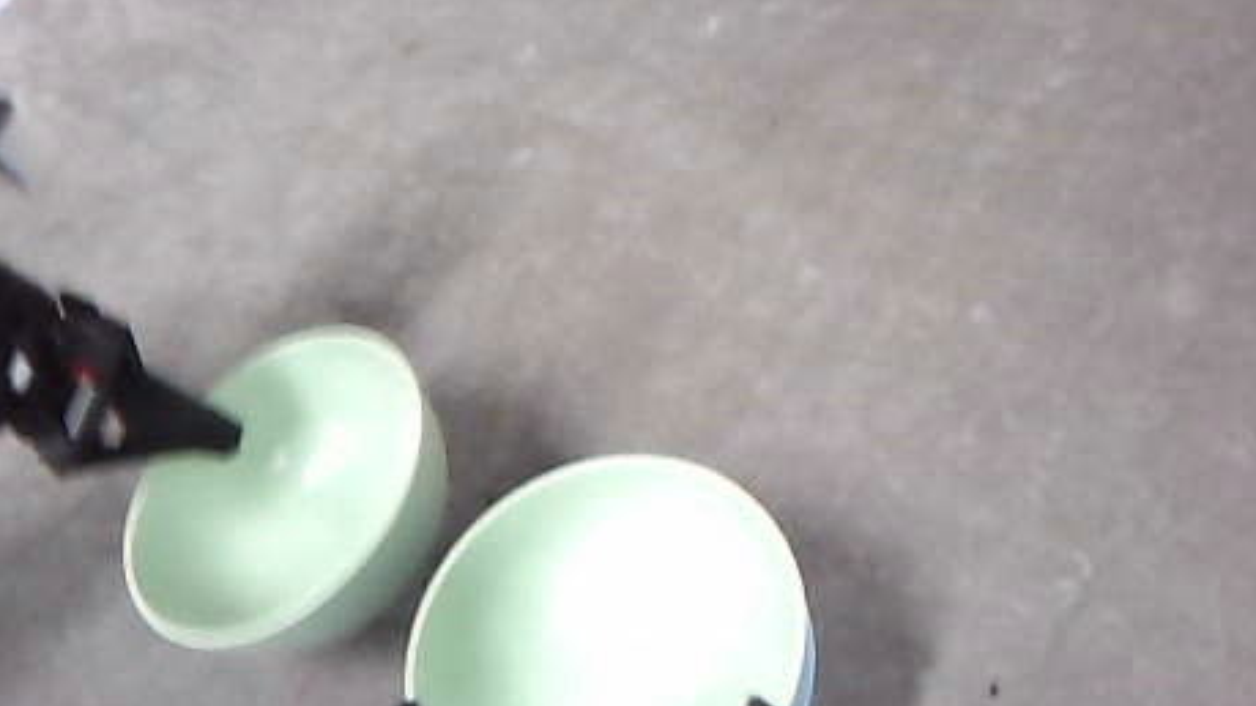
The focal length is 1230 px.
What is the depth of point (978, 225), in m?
0.53
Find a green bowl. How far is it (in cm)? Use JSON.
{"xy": [294, 537], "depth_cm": 52.6}
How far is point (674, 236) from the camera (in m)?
0.58
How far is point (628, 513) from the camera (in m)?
0.44
